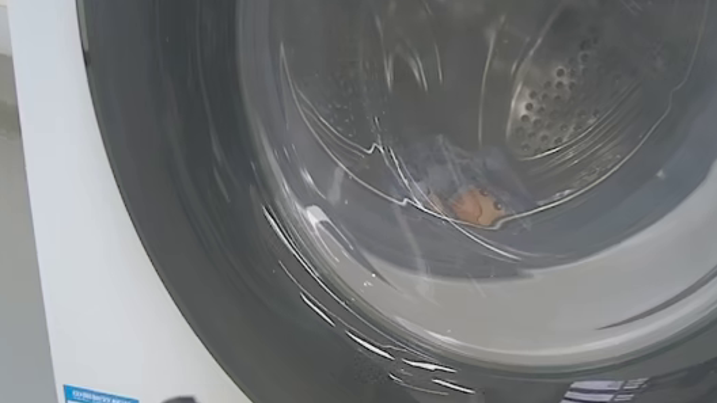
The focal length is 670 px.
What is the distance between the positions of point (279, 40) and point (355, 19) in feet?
0.158

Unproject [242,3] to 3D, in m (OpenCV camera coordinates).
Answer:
(-0.066, -0.112, 0.398)

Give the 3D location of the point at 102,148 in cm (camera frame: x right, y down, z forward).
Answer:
(-16.3, -3.3, 43.0)

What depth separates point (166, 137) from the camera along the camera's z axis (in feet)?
1.303

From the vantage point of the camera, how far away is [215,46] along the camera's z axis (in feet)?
1.296

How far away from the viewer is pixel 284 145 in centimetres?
43.5

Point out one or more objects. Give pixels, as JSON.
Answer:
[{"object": "clothes", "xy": [477, 205]}]

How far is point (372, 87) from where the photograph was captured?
17.21 inches

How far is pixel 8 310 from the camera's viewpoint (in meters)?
0.757

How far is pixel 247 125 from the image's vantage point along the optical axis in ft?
1.377

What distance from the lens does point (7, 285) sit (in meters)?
0.791

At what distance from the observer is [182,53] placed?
38.5 centimetres
